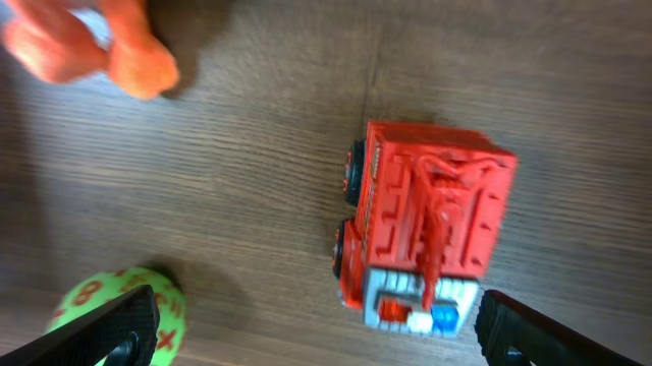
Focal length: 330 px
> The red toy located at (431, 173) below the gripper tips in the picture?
No.
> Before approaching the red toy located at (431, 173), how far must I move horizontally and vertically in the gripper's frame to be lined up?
3.5 cm right, 2.9 cm up.
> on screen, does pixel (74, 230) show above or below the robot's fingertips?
Above.
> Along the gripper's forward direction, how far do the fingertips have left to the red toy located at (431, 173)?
Approx. 2.6 cm.
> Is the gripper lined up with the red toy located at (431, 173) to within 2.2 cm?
no
